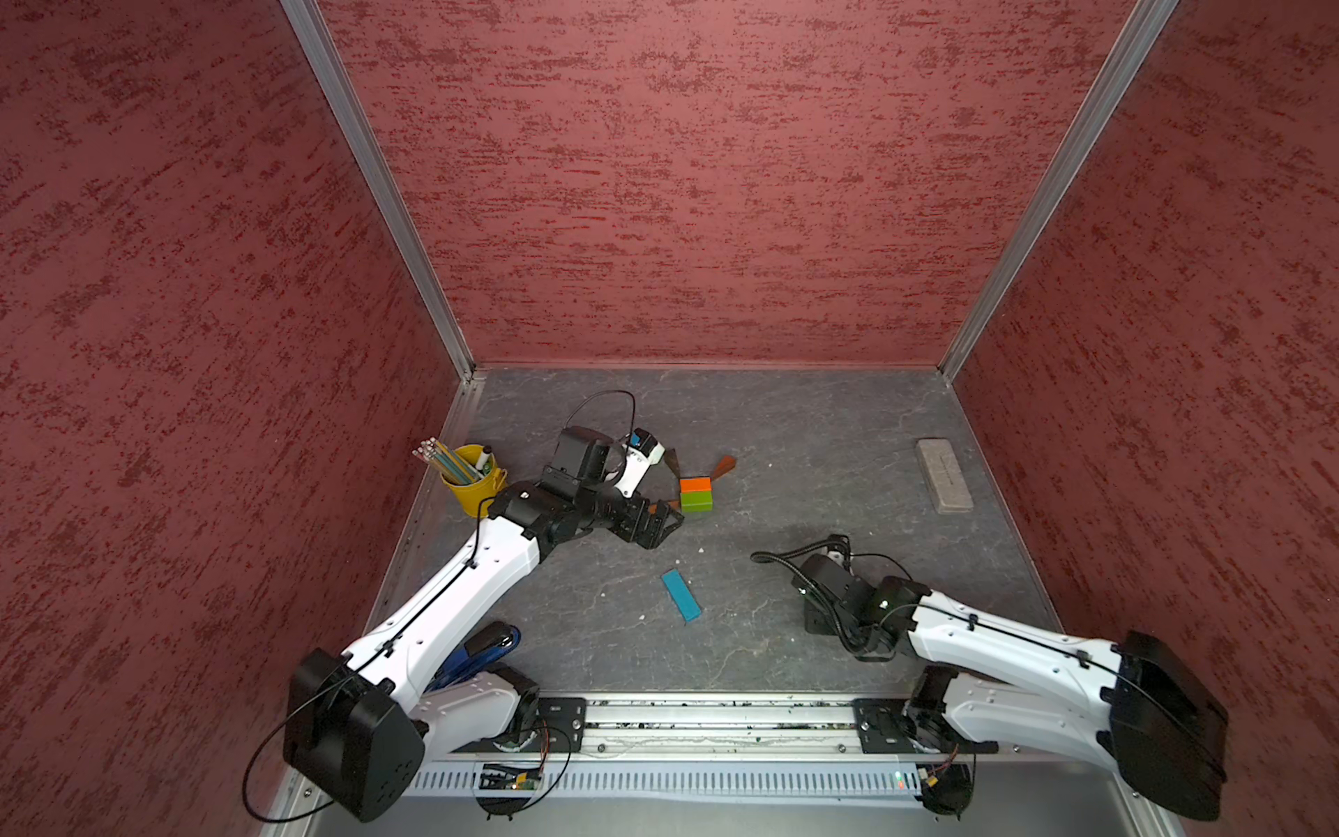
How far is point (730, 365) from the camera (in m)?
1.253
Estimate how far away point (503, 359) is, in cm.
126.9
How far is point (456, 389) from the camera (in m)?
1.252
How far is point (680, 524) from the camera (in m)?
0.746
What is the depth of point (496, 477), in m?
0.921
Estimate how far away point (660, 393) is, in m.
1.185
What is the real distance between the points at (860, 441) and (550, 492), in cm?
73.2
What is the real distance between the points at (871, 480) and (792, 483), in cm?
16.4
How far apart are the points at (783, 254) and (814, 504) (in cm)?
50.3
